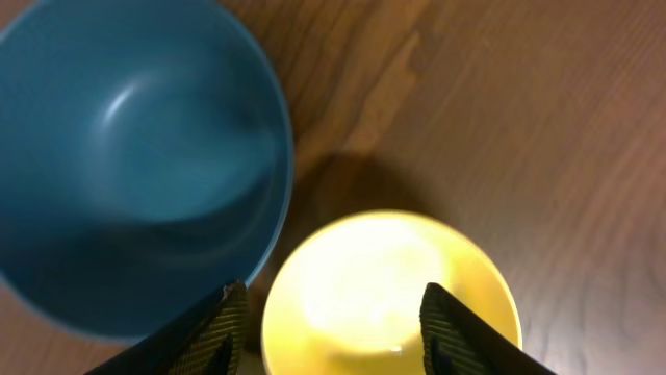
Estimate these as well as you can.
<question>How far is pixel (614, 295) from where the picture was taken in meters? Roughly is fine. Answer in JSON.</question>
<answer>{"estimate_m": 0.18}</answer>
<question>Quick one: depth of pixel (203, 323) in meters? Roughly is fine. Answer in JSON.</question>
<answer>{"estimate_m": 0.07}</answer>
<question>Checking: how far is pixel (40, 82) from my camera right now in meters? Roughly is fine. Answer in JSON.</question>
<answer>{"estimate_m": 0.18}</answer>
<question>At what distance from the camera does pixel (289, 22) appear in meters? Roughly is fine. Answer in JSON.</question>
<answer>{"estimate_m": 0.20}</answer>
